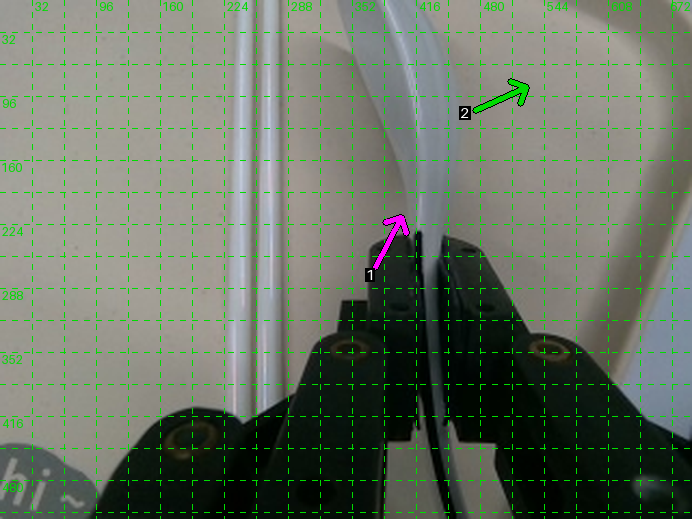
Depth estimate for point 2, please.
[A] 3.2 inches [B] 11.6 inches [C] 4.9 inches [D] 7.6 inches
[C]
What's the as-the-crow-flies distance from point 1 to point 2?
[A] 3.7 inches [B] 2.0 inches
[B]
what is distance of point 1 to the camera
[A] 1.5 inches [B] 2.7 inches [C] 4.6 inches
[C]
